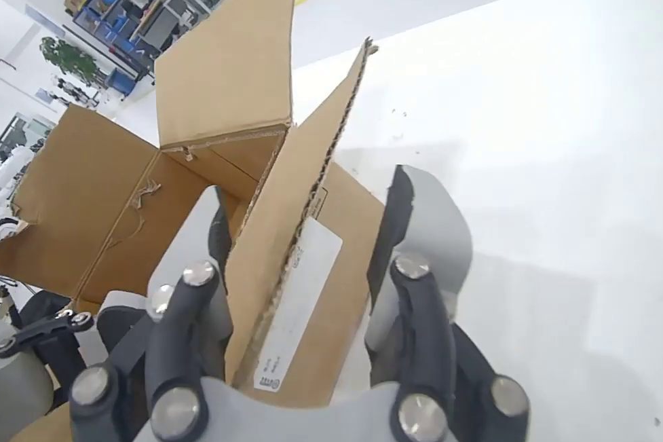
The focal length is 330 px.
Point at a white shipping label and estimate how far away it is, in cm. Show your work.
Position in the image: (317, 249)
Endpoints: (263, 390), (325, 228)
Size in the image = sqrt((325 - 263)**2 + (390 - 228)**2) = 173 px
Actual size ~ 12.7 cm
Depth = focal length * actual size / size in the image = 330 * 12.7 / 173 = 24.2 cm
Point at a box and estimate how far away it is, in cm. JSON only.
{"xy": [103, 201], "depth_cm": 43.7}
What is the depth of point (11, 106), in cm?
604.8
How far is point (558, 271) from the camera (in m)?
0.218
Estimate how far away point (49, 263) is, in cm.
40.1
